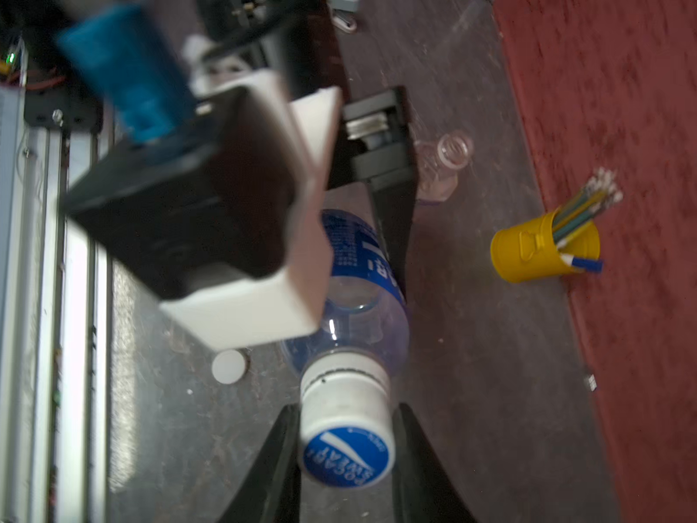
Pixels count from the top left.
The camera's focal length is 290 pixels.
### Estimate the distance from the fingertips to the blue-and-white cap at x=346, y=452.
Something like 1.4 centimetres.

